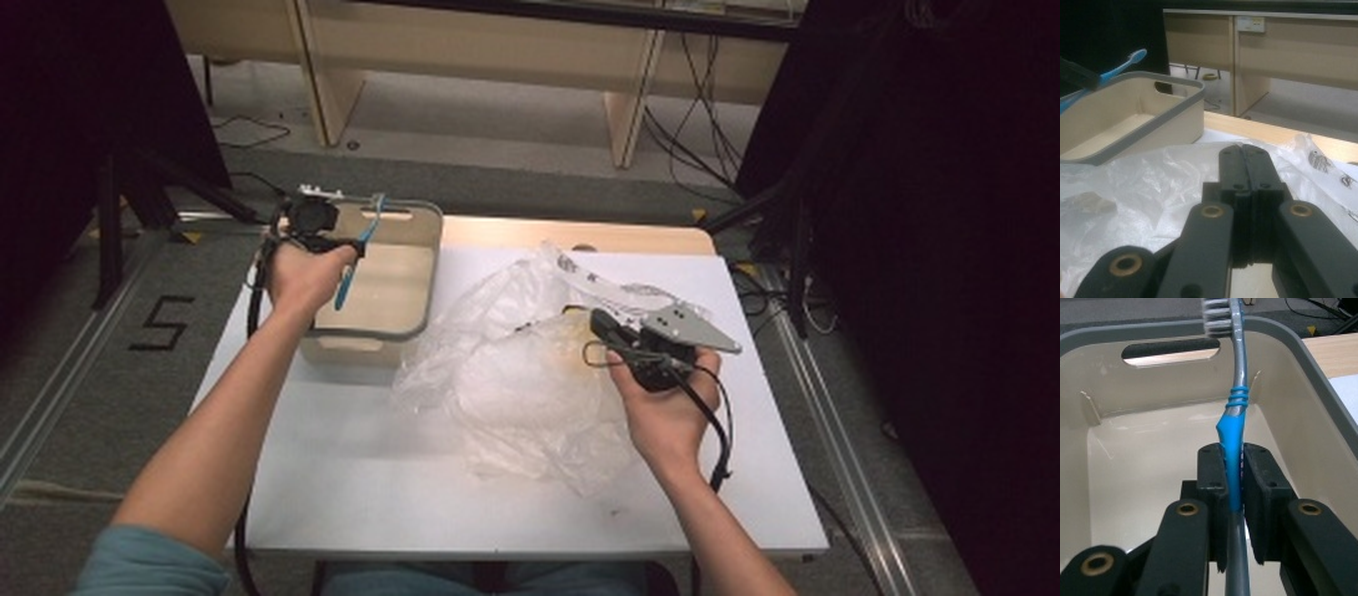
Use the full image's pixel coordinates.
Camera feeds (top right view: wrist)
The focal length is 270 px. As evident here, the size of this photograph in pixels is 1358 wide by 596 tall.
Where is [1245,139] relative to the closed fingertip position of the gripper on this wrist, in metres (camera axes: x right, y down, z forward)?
(0.053, -0.023, 0.363)

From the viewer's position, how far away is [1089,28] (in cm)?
102.4

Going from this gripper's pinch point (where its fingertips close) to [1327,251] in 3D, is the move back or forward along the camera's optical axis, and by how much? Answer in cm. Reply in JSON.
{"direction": "back", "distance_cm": 5.7}

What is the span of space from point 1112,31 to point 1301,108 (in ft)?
4.866

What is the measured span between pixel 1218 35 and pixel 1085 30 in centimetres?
94.3

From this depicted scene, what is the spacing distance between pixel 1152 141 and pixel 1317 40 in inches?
54.17

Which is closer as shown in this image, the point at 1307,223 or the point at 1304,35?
the point at 1307,223

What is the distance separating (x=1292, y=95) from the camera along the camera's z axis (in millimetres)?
2300

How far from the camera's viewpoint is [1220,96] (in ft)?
7.641

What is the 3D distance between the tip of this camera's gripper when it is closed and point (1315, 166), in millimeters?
246

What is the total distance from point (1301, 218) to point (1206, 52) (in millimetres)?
1922

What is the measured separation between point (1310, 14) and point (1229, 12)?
47.3 centimetres

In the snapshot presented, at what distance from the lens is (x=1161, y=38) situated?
1373 mm

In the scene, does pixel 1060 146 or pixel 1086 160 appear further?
pixel 1060 146

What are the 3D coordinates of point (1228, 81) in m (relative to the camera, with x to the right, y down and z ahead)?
(0.187, -0.652, 2.596)

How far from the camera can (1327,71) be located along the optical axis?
1.498m

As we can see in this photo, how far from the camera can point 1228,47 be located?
5.764ft

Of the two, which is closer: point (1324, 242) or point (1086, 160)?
point (1324, 242)

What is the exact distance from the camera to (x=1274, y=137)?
492 millimetres

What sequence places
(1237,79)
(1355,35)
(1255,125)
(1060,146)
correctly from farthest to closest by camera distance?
(1237,79)
(1355,35)
(1255,125)
(1060,146)

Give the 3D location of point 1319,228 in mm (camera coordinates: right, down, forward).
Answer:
(26, 18, 62)

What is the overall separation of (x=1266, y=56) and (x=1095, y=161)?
1.538 meters

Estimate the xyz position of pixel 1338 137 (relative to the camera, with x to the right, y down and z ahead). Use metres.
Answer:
(0.846, -0.077, 1.729)

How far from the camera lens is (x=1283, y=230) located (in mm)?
67

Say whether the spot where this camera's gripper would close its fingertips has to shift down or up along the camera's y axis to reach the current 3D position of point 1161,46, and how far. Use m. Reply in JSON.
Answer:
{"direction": "up", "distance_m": 0.530}

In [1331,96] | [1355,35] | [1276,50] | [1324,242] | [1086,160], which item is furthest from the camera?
[1331,96]

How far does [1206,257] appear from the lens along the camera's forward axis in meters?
0.054
